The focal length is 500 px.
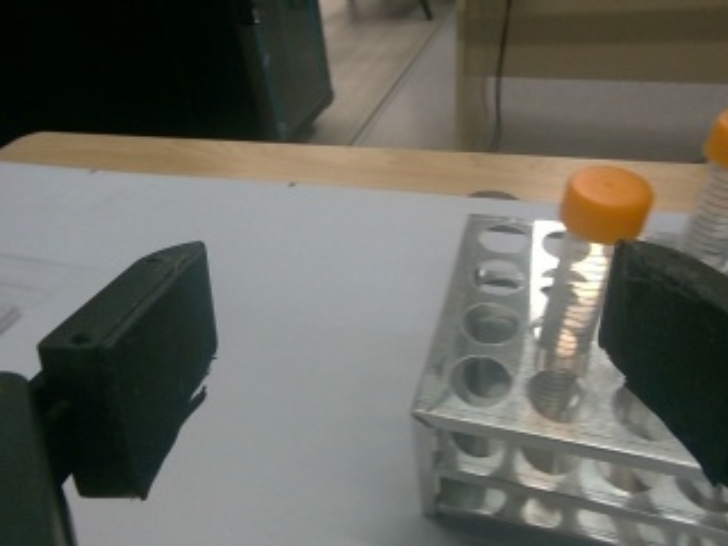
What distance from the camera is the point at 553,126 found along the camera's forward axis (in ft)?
6.042

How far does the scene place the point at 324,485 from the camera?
207 mm

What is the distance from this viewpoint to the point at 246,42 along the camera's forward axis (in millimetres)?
1393

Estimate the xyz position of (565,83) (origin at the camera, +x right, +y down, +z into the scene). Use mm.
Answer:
(876, -826, 2124)

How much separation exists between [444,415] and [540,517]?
0.069m

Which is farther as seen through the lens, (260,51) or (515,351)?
(260,51)

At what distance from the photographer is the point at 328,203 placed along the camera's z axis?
0.366 m

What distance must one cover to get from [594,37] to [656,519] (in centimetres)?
138.1

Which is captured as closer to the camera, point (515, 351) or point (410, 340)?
point (515, 351)

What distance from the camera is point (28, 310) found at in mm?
313

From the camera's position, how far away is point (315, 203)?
1.207ft

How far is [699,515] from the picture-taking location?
13.9 cm

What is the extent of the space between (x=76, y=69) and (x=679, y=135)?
1872 millimetres

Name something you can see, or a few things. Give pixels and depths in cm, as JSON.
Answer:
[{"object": "metal rack", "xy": [528, 453], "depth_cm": 15.1}]

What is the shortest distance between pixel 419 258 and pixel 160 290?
0.241 meters

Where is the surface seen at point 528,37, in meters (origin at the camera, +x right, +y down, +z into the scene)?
(0.437, -0.623, 1.293)

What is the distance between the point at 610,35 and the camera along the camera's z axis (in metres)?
1.224

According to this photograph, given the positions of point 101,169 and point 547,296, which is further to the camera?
point 101,169
